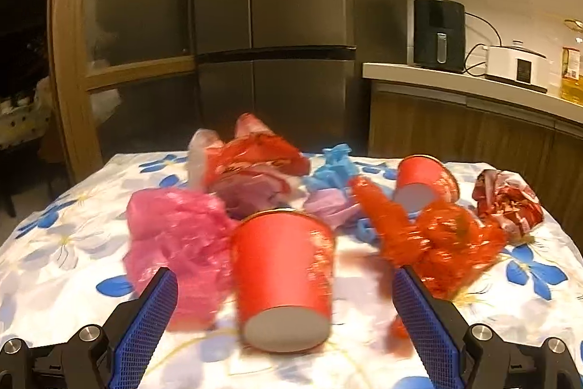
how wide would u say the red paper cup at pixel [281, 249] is ~5.9 cm
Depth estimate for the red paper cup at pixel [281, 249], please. ~18.6 cm
